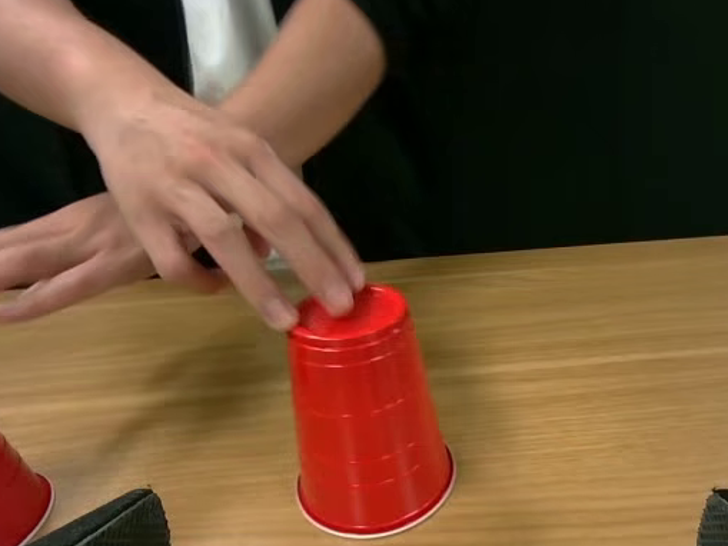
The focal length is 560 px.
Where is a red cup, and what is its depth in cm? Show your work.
Location: (376, 466)
Edges: (298, 428), (431, 398)
Size in the image = √((431 − 298)² + (428 − 398)²) = 136 px
Real size ≈ 7.1 cm
Depth = focal length × real size ÷ size in the image = 560 × 7.1 ÷ 136 = 29.2 cm
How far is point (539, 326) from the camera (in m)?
0.49
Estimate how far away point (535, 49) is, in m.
0.81
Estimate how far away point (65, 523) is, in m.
0.32
